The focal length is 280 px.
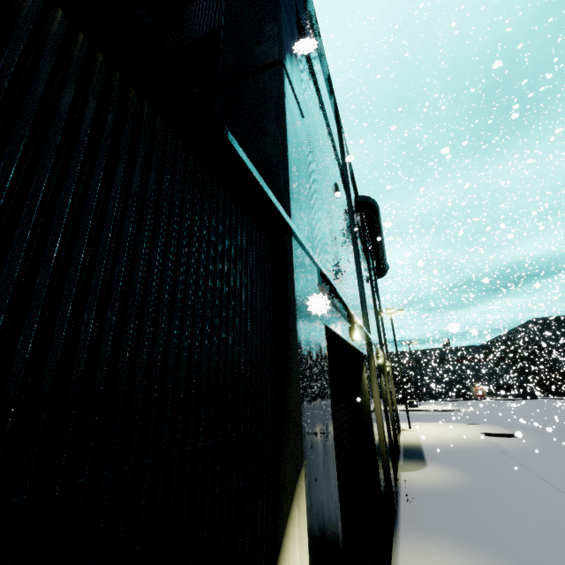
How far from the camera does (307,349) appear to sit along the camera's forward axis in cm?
265

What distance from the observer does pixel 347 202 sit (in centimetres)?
1179

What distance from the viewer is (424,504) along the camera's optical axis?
860 cm

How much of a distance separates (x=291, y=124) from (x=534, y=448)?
2257 cm

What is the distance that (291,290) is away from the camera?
2564 millimetres

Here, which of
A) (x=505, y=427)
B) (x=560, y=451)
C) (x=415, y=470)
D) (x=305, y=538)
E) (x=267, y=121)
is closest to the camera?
(x=305, y=538)

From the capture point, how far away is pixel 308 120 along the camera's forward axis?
6090mm

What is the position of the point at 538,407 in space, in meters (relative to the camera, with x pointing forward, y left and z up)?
(39.91, -36.23, -17.65)

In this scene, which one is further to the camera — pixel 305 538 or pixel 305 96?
pixel 305 96

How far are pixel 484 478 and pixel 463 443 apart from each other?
7.23m

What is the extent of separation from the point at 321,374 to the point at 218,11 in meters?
6.40

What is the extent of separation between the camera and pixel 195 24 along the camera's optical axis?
206 inches

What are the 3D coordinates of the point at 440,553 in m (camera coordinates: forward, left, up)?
(6.09, -3.41, -5.85)

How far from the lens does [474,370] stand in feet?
202

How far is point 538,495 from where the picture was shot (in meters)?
8.95

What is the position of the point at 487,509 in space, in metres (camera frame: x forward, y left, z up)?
(8.10, -5.89, -6.52)

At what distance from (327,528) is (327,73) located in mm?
13427

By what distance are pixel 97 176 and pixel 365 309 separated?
32.3 ft

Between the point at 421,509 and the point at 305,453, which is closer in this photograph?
the point at 305,453

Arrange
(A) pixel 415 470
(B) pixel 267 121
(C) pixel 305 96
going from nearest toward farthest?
(B) pixel 267 121, (C) pixel 305 96, (A) pixel 415 470

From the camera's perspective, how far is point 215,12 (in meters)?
5.09

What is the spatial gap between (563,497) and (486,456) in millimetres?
5474

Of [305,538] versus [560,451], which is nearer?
[305,538]
